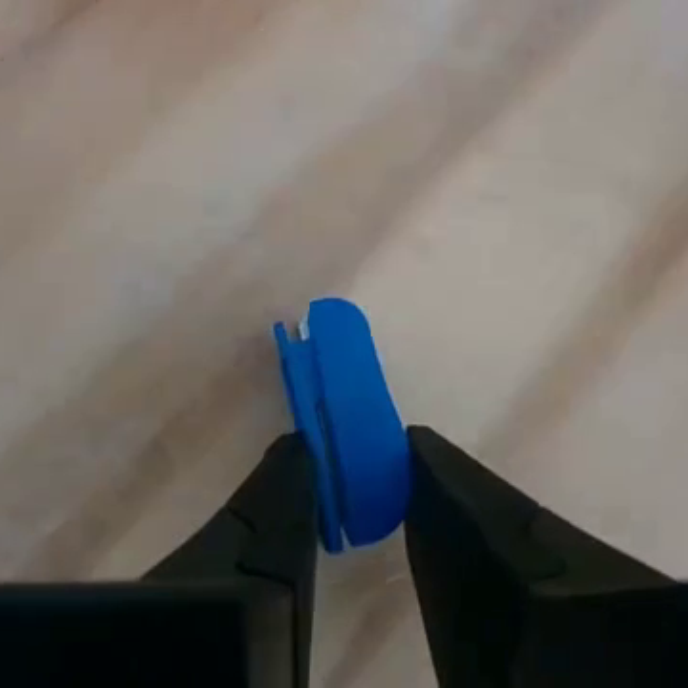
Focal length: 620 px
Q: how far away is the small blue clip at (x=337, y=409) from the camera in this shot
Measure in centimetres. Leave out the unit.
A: 9.8
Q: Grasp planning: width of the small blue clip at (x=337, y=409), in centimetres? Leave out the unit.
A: 1.6
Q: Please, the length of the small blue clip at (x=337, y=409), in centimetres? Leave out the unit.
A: 4.0
